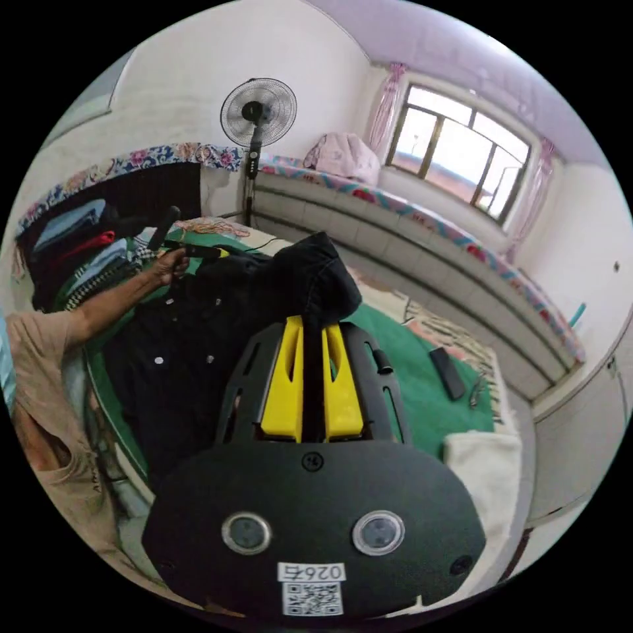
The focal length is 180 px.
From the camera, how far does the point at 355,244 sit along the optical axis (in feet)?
4.247

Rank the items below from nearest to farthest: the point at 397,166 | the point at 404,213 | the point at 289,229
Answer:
the point at 404,213
the point at 289,229
the point at 397,166

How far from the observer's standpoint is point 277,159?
1.464m

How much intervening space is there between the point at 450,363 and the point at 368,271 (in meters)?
0.940

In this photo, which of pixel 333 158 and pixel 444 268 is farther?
pixel 333 158

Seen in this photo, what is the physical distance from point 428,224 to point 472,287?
52.7 cm

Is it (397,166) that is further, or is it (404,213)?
(397,166)

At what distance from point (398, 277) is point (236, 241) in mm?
1080

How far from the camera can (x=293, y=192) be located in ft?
4.135

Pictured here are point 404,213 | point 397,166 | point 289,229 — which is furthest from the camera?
point 397,166

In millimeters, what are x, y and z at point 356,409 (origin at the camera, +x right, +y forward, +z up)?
(15, 66, -34)

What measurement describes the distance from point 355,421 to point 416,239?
1.305 m

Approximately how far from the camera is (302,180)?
3.834 ft

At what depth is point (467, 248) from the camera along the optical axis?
893 mm

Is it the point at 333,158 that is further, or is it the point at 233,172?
the point at 333,158

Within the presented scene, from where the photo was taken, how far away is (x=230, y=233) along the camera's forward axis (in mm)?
909

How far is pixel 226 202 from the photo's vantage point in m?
1.358

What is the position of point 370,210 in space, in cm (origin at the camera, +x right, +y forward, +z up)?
(35.2, 109.0, 74.3)

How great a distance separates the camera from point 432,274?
3.670ft

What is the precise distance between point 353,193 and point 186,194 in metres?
1.168

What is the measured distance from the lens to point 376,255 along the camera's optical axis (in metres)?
1.262

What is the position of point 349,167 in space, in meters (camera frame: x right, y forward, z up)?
(0.371, 1.703, 1.782)

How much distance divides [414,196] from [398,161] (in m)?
0.691
